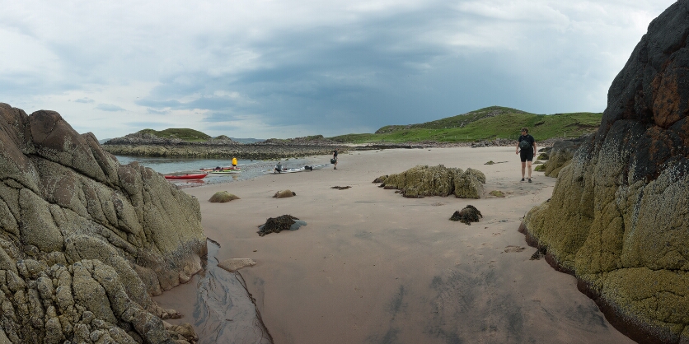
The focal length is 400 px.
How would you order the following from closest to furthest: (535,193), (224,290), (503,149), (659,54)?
(659,54)
(224,290)
(535,193)
(503,149)

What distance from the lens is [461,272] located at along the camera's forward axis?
5594 mm

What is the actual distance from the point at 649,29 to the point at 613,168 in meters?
1.68

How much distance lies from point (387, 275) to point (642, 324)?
3.00 m

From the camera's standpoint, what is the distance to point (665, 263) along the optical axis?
3676 mm

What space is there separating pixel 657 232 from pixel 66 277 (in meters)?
5.55

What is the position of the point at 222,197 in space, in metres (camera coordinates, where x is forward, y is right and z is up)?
(13.00, -3.93, -0.81)

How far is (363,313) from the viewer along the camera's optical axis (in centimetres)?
491

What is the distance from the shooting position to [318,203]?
11.5 m

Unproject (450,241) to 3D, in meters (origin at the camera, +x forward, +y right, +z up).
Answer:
(6.82, 1.79, -1.17)

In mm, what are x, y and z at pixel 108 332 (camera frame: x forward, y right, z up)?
(3615, -2111, -1441)

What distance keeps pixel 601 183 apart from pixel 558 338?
194 cm

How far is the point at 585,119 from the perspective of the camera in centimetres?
6594

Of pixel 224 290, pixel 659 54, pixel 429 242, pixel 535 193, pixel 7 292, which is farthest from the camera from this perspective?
pixel 535 193

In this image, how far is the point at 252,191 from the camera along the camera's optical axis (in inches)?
658

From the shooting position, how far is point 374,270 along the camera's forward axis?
19.8 ft

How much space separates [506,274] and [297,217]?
5.41 m

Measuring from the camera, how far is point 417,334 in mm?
4469

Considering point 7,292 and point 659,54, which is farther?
point 659,54

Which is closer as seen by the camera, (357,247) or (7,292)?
(7,292)

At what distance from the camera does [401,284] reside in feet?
18.1

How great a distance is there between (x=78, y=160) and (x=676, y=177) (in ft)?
22.3
